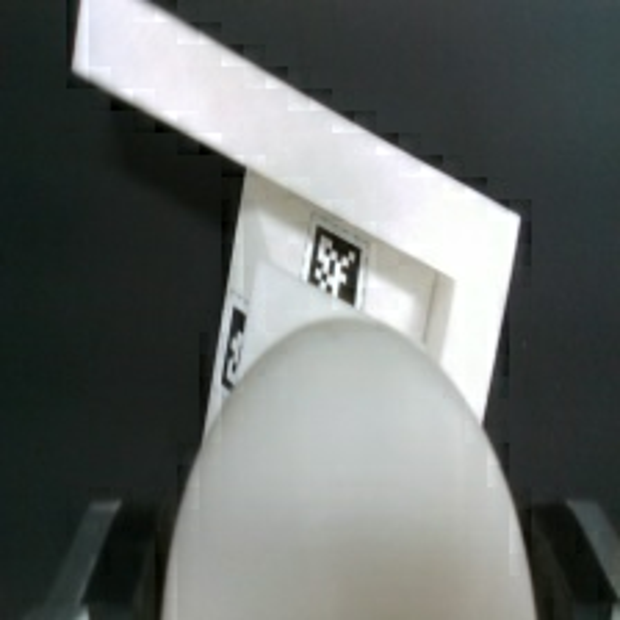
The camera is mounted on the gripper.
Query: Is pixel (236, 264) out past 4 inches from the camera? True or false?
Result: True
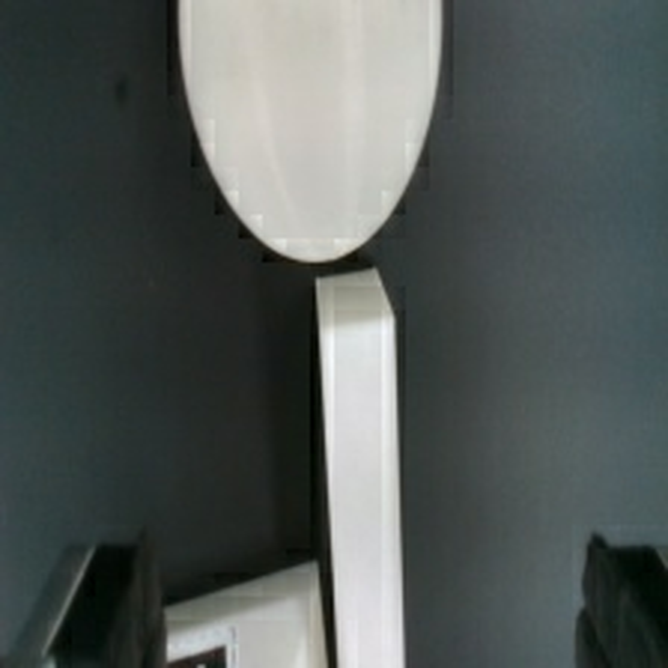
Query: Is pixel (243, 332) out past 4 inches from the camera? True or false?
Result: True
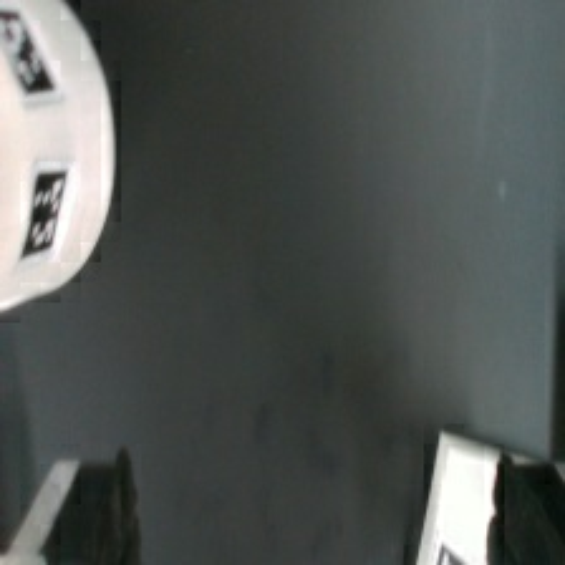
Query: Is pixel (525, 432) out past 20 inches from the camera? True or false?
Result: False
